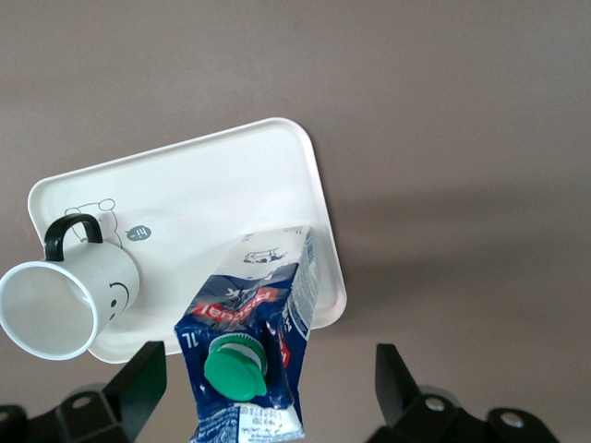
<question>Compute the distance along the gripper's forward axis from the finger tips to the cup at column 74, row 295.</question>
<answer>21.1cm</answer>
<question>Compute the distance along the gripper's forward axis from the finger tips to the carton at column 249, row 342.</question>
<answer>2.0cm</answer>
<question>Do we move right or left to line up with the cup at column 74, row 295?</question>
<answer>Left</answer>
